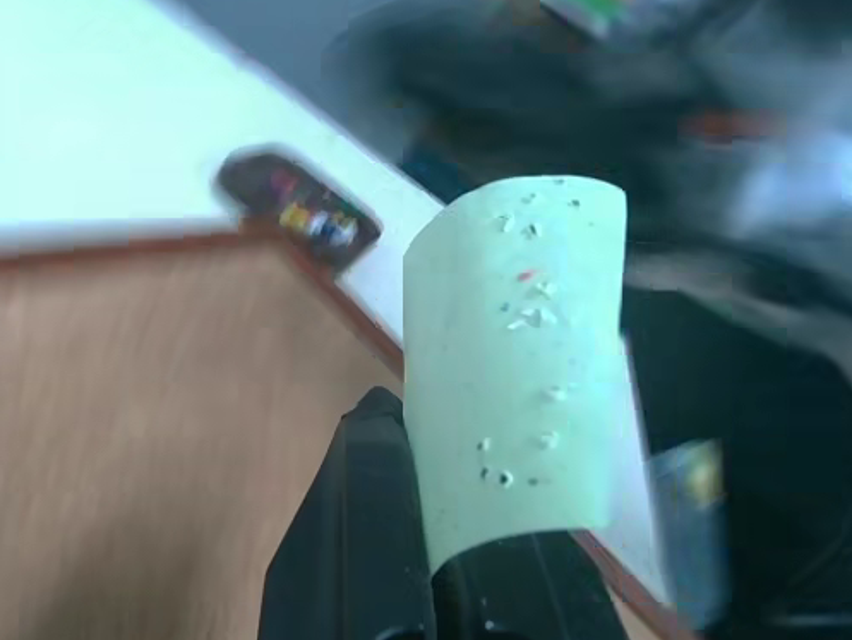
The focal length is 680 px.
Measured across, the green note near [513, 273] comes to 25 millimeters.
